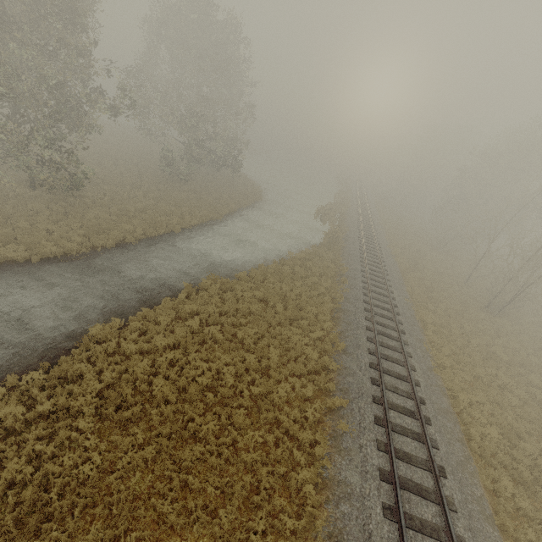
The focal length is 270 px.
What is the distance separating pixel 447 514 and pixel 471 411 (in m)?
6.28

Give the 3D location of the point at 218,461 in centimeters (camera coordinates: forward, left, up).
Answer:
(838, 161, -588)

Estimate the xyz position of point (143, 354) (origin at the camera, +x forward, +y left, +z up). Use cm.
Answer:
(1127, 530, -347)

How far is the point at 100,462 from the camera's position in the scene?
739cm

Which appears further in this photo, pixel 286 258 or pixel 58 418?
pixel 286 258

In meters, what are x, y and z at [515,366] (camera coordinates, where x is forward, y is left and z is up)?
(17.17, -15.48, -6.04)

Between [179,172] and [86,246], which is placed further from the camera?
[179,172]

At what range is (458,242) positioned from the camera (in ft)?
113

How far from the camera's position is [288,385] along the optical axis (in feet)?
37.2

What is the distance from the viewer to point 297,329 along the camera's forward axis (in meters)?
14.7

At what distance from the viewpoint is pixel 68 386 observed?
30.1 feet

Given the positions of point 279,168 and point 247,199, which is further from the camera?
point 279,168

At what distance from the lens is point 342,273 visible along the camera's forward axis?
21.9m

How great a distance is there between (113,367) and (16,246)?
32.6 feet

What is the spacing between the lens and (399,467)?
9.34 metres

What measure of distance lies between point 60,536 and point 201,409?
4407 mm

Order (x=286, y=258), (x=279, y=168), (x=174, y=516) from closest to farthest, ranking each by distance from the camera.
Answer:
(x=174, y=516) < (x=286, y=258) < (x=279, y=168)

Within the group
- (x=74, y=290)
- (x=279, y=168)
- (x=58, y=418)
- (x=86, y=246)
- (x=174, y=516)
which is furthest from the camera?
(x=279, y=168)

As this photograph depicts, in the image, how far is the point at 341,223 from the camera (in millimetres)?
33969

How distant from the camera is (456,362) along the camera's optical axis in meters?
16.4
